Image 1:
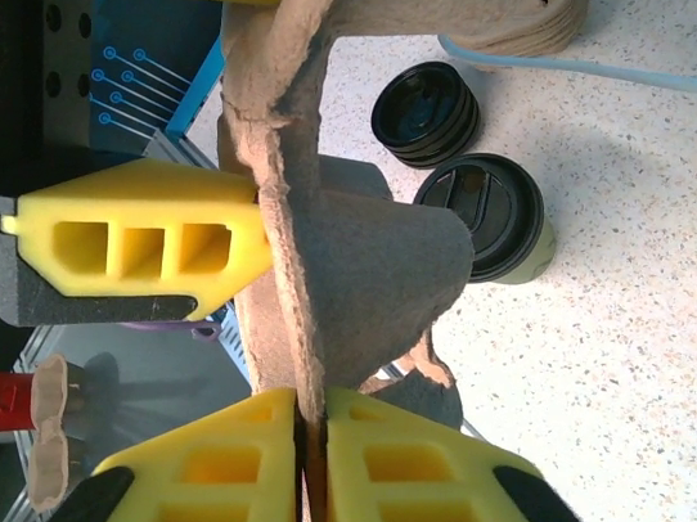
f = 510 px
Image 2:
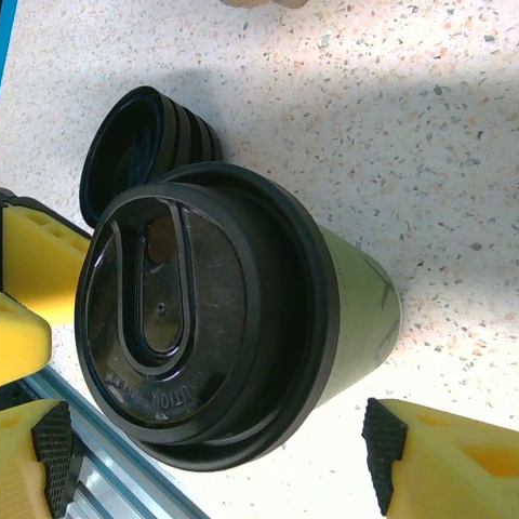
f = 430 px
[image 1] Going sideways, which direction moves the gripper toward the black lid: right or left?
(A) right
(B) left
(A) right
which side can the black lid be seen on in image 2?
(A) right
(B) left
(B) left
